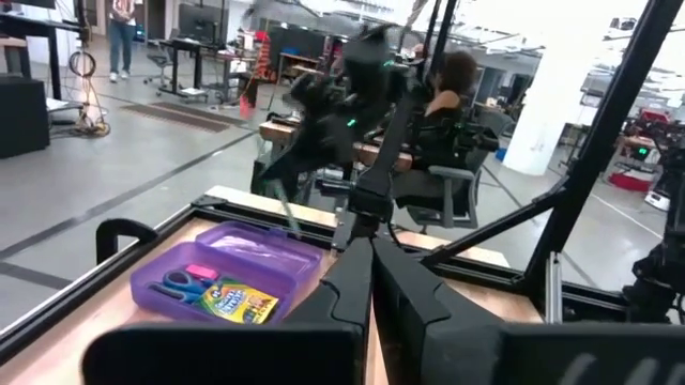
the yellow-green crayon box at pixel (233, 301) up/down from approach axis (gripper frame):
Down 25.4 centimeters
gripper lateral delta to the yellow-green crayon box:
Left 16.9 centimeters
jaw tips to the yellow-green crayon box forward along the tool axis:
31.4 centimeters
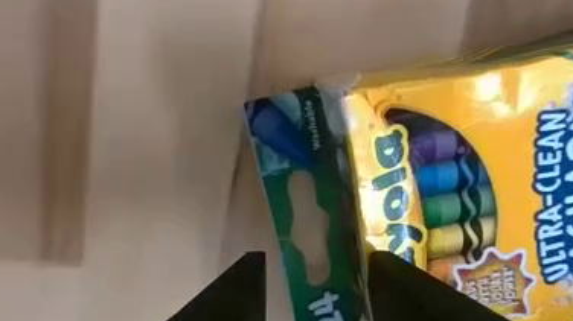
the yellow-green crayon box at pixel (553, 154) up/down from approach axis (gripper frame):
Up 2.3 centimeters
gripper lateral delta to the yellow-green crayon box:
Right 5.3 centimeters
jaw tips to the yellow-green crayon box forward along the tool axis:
1.2 centimeters
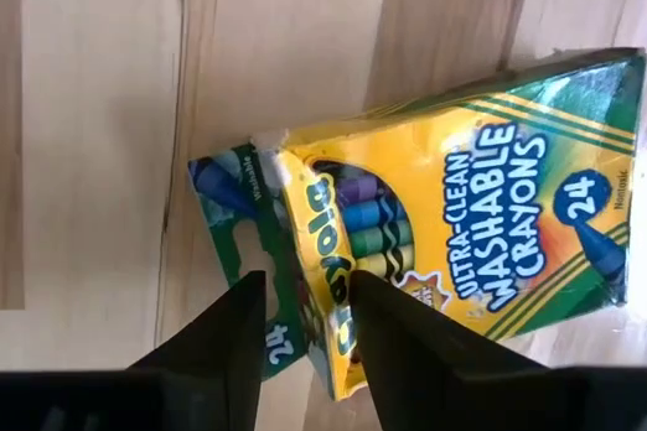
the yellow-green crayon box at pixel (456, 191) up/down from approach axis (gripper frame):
Up 2.5 centimeters
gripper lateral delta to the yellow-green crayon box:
Right 3.7 centimeters
